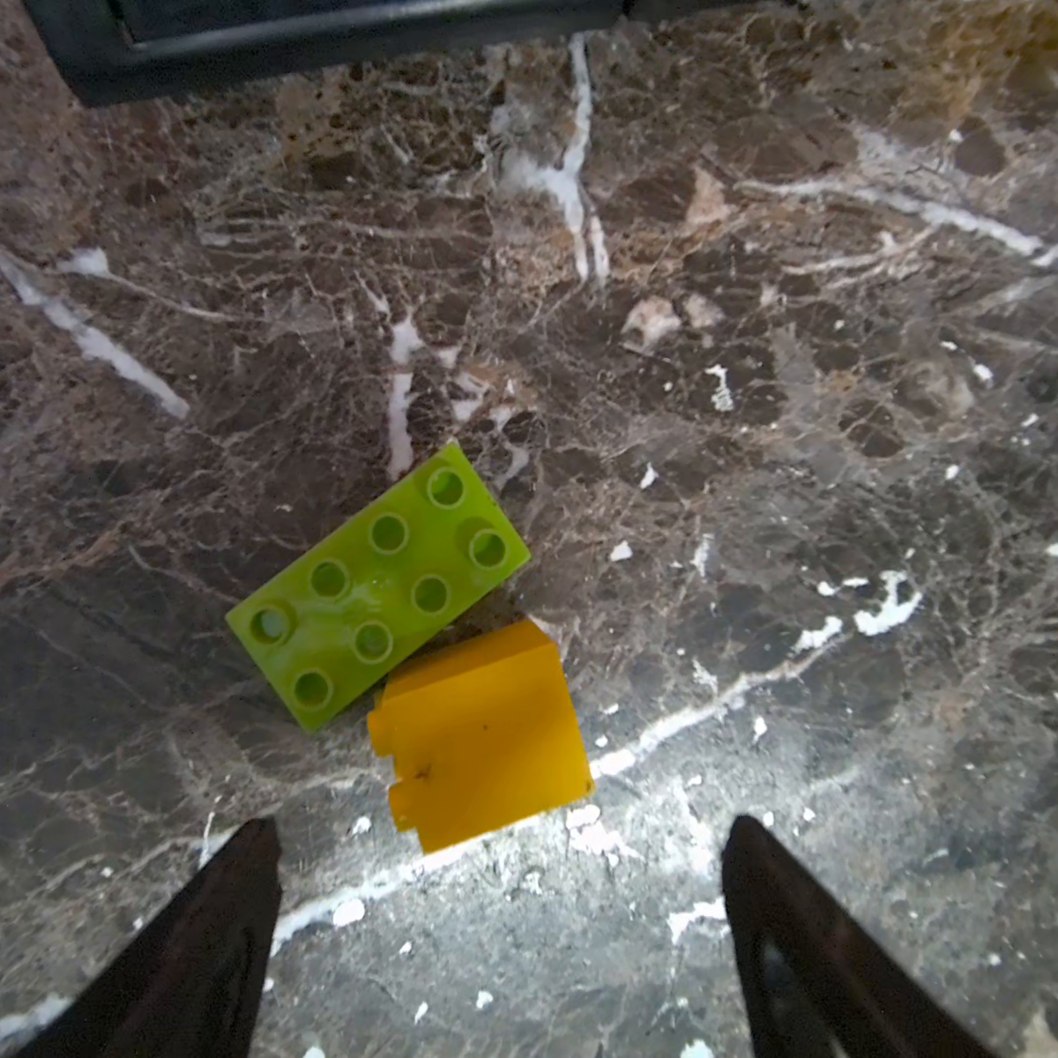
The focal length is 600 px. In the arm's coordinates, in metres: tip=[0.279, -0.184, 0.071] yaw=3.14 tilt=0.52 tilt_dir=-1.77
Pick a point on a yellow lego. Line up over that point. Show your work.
Yellow lego: at (473, 718)
Spot straight below the gripper: (471, 777)
Offset right in the image ≈ 0.001 m
Offset up in the image ≈ 0.011 m
Image right, in the arm's axes = (cos(yaw), sin(yaw)) = (cos(3.14), sin(3.14)) = (-1.000, 0.002)
Image up, in the arm's axes = (-sin(yaw), cos(yaw)) = (-0.002, -1.000)
Move = offset right * image right + offset up * image up = 0.001 * (-1.000, 0.002) + 0.011 * (-0.002, -1.000) = (-0.001, -0.011) m
Goal = tip + move = (0.279, -0.184) + (-0.001, -0.011) = (0.278, -0.195) m
Length of the move = sqrt((-0.001)^2 + (-0.011)^2) = 0.011 m
Lined up already (within 0.02 m)? 0.011 < 0.02, so yes
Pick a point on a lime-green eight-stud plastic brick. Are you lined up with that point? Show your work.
Lime-green eight-stud plastic brick: at (344, 614)
Spot straight below the gripper: (471, 777)
Offset right in the image ≈ -0.027 m
Offset up in the image ≈ 0.031 m
Image right, in the arm's axes = (cos(yaw), sin(yaw)) = (cos(3.14), sin(3.14)) = (-1.000, 0.002)
Image up, in the arm's axes = (-sin(yaw), cos(yaw)) = (-0.002, -1.000)
Move = offset right * image right + offset up * image up = -0.027 * (-1.000, 0.002) + 0.031 * (-0.002, -1.000) = (0.027, -0.031) m
Goal = tip + move = (0.279, -0.184) + (0.027, -0.031) = (0.306, -0.215) m
Length of the move = sqrt(0.027^2 + (-0.031)^2) = 0.041 m
Lined up (within 0.02 m)? 0.041 >= 0.02, so no
